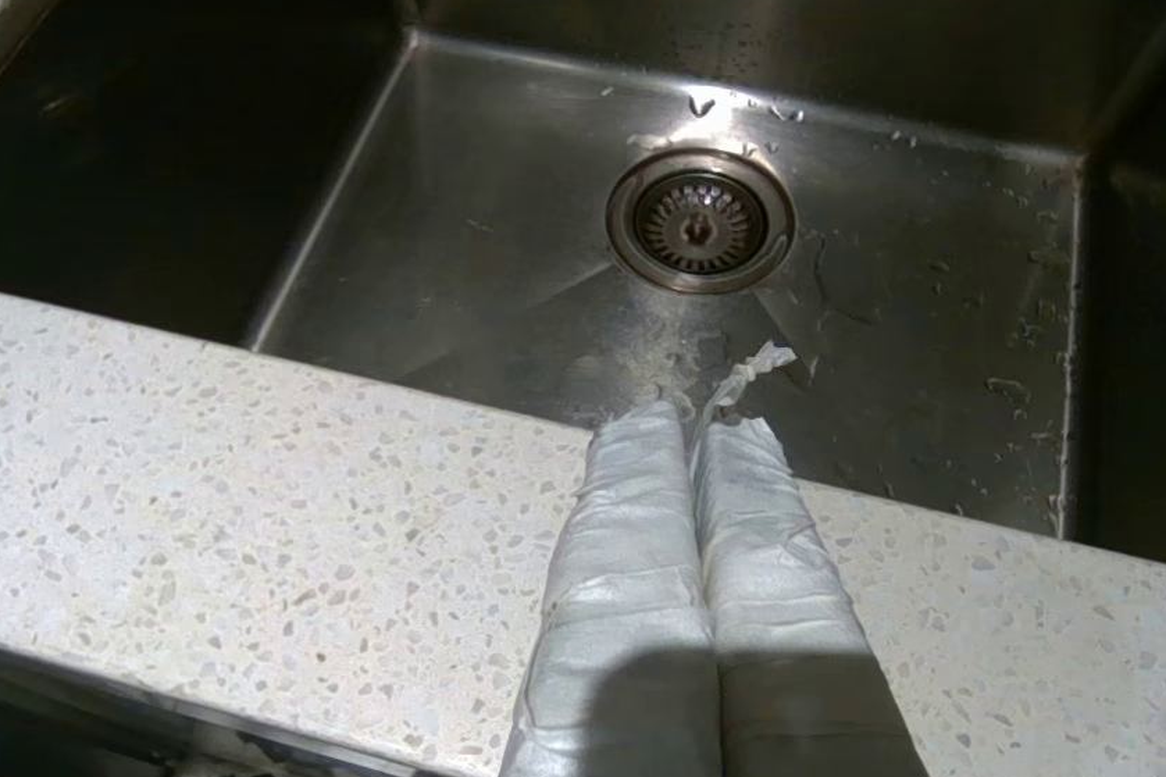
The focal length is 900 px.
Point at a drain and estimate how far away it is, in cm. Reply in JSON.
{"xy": [701, 206], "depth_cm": 54.9}
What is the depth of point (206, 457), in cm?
21.8
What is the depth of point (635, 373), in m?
0.50
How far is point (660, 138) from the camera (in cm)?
57.2
